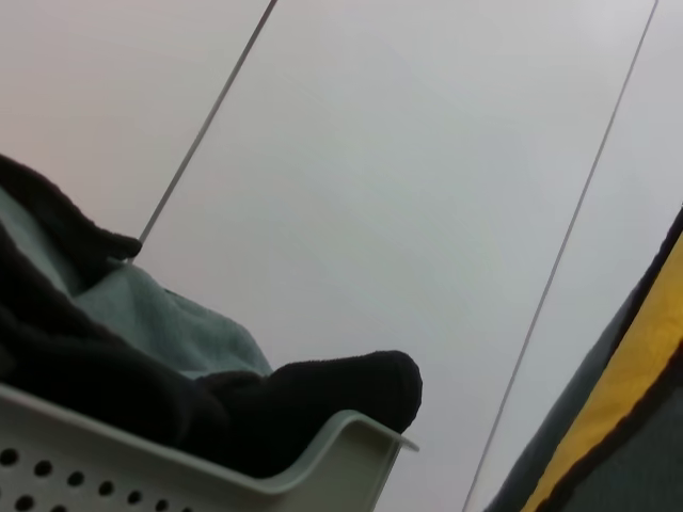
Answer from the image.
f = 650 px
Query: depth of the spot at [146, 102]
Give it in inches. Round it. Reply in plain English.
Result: The distance between the lens and the spot at [146, 102] is 18in.
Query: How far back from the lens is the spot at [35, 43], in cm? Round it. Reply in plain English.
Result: In camera coordinates, the spot at [35, 43] has a depth of 42cm.
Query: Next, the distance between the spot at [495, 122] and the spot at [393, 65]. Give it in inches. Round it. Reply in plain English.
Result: Measured point to point, the spot at [495, 122] and the spot at [393, 65] are 5in apart.
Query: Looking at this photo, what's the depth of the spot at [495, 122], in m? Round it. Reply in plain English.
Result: The depth of the spot at [495, 122] is 0.62m.
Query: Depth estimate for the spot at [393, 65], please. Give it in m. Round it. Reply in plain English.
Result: Measured from the camera, the spot at [393, 65] is 0.56m away.
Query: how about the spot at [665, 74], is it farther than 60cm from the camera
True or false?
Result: True
